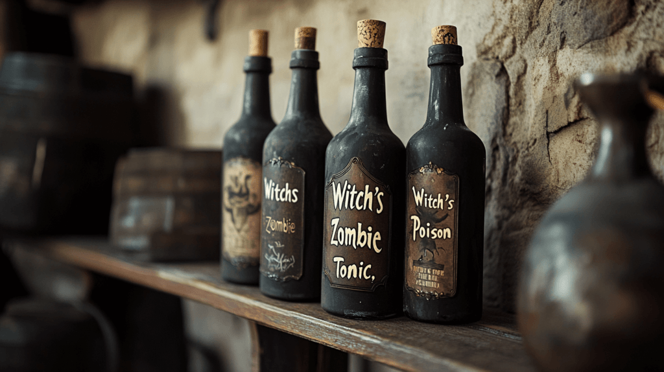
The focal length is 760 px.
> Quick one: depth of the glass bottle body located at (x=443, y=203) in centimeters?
73.1 centimetres.
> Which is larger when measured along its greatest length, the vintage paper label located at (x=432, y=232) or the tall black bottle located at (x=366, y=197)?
The tall black bottle.
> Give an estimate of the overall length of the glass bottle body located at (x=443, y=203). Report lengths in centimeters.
26.7 centimetres.
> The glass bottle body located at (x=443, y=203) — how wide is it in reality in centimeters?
7.3 centimetres.
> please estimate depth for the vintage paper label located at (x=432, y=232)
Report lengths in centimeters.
73.4 centimetres.
